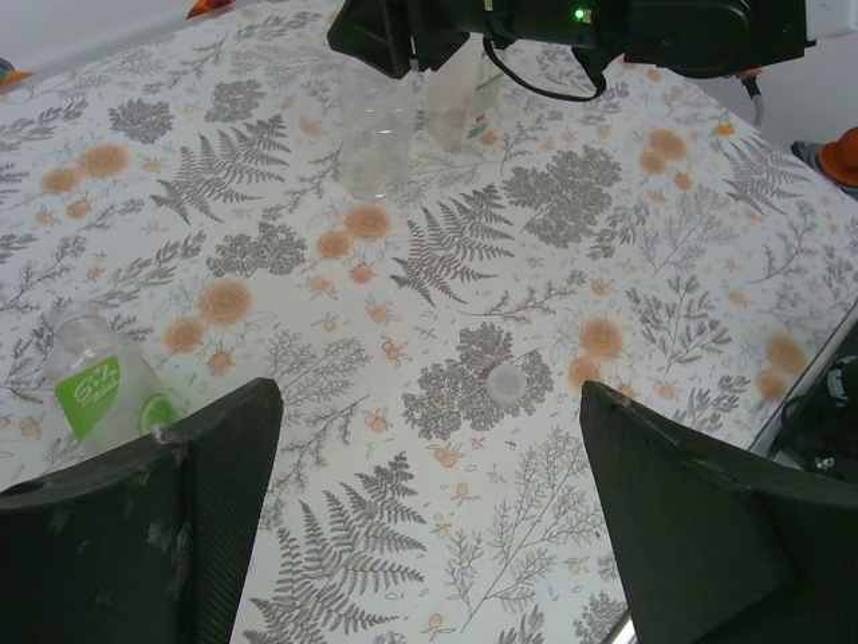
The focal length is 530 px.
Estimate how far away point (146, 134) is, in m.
0.506
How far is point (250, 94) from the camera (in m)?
0.548
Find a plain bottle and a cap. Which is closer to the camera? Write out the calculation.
Plain bottle: pixel (111, 396), depth ≈ 33.2 cm
Cap: pixel (507, 381), depth ≈ 42.0 cm
Comparison: 33.2 < 42.0
Closer to the camera: plain bottle
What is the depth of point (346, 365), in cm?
42.5
